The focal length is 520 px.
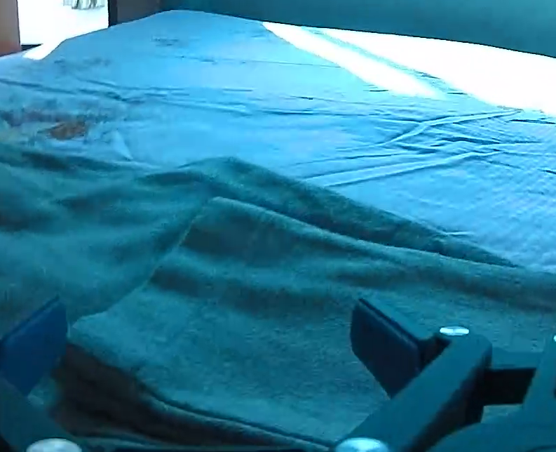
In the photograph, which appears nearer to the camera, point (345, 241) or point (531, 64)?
point (345, 241)

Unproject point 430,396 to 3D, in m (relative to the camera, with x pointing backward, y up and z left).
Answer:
(-0.075, -0.026, -0.024)

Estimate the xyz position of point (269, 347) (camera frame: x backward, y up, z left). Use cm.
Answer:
(-22.7, -5.4, 0.3)

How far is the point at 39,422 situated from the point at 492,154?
0.495 metres

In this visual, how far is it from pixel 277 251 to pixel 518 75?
776mm

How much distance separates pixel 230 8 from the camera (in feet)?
5.833

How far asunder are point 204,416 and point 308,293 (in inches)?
3.35

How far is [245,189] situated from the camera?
348 mm

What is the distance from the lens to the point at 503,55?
104.0 centimetres

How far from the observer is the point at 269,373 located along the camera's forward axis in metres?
0.214

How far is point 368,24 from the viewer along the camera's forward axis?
5.523 ft

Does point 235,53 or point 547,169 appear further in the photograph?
point 235,53

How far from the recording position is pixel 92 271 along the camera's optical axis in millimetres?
261

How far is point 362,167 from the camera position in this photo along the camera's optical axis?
44.1cm

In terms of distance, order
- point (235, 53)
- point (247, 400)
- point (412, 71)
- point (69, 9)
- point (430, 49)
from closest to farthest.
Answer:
point (247, 400) < point (412, 71) < point (235, 53) < point (430, 49) < point (69, 9)

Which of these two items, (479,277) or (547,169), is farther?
(547,169)

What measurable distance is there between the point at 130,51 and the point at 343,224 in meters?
0.729

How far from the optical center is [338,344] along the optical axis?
22.8 cm

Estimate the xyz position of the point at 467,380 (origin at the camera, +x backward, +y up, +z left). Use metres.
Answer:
(-0.081, -0.026, -0.032)

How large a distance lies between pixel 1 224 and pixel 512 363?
29.6 centimetres

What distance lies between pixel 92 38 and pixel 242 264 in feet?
2.989

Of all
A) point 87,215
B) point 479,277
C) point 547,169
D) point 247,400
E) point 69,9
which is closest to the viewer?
point 247,400

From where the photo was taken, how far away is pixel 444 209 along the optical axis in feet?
1.228
